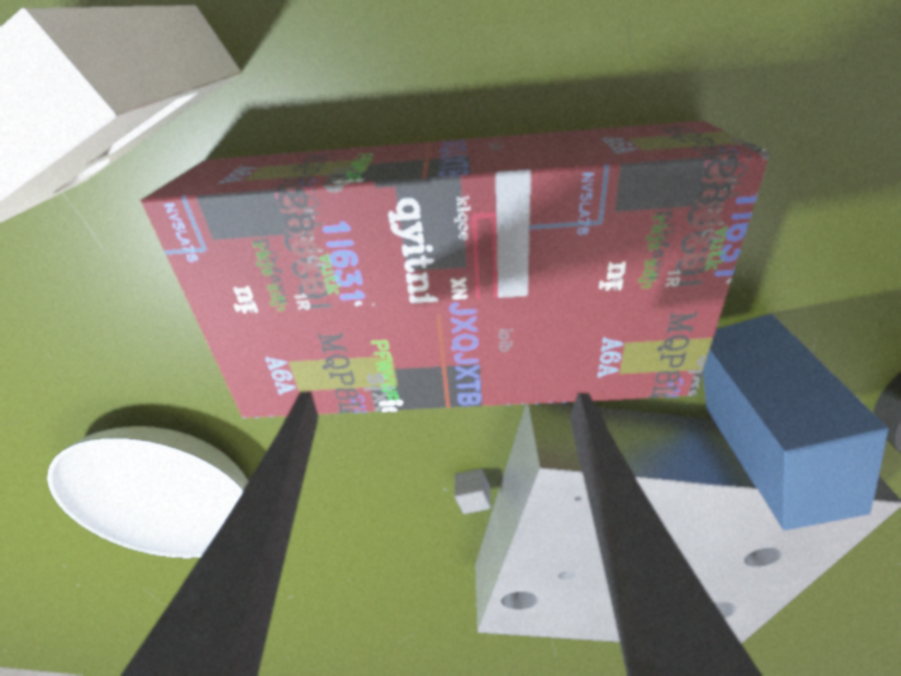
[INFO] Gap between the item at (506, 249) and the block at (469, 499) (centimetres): 10
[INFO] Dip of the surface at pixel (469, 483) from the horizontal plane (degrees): 90
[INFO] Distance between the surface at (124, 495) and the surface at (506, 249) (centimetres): 31
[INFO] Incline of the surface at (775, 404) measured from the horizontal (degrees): 90
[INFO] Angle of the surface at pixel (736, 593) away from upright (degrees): 90
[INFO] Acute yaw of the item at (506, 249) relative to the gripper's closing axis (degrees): 5
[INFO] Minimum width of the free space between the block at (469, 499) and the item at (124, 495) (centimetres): 12
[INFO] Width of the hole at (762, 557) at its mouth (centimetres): 2
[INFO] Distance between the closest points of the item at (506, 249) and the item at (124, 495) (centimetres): 7
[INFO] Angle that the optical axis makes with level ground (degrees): 54
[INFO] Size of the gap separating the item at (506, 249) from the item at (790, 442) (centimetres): 2
